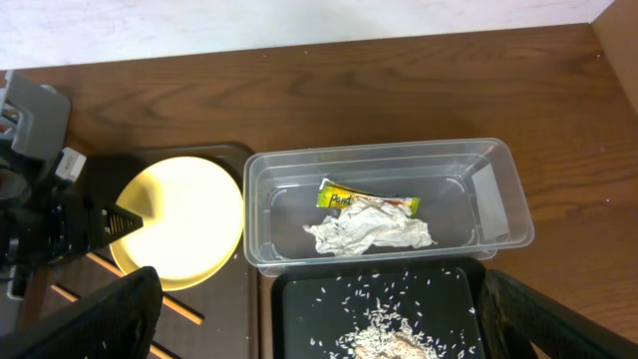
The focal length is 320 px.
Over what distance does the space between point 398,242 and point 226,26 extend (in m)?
0.430

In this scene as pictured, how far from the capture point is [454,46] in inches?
22.59

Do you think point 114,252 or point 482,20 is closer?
point 114,252

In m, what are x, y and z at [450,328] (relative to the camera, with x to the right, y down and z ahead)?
(0.170, 0.191, 0.408)

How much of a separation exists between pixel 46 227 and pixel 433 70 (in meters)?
0.577

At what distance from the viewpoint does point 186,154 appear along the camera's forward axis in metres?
0.500

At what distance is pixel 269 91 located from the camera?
0.543 m

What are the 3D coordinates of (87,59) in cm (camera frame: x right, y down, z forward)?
(-40.0, -20.8, 56.0)

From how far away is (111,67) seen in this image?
0.563m

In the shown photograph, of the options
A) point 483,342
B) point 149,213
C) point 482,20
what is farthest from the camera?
point 482,20

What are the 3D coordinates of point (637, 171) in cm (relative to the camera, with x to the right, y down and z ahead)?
(48.9, -1.1, 48.9)

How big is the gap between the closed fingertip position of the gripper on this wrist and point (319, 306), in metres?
0.351

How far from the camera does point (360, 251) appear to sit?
1.399 ft

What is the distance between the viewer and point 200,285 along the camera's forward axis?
0.431 m

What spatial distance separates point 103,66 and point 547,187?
2.482 ft

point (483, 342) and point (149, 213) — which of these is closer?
point (483, 342)

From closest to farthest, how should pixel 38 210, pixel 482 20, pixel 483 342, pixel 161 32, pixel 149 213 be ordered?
pixel 38 210
pixel 483 342
pixel 149 213
pixel 161 32
pixel 482 20

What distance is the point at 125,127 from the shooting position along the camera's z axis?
520mm

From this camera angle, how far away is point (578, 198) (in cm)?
47.3

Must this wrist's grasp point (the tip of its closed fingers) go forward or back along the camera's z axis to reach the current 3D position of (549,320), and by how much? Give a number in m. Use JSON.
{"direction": "back", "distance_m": 0.027}

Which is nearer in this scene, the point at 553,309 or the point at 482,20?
the point at 553,309

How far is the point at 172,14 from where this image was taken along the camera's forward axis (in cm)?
49.2

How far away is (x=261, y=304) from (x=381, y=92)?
377mm

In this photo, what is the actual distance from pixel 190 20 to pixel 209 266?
1.240ft

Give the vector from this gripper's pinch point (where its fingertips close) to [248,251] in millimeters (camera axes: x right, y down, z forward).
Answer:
(-71, 44, 250)

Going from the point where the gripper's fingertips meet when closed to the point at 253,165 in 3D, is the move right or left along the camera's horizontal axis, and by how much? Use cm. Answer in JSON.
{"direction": "left", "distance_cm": 7.3}

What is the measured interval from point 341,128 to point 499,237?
10.62 inches
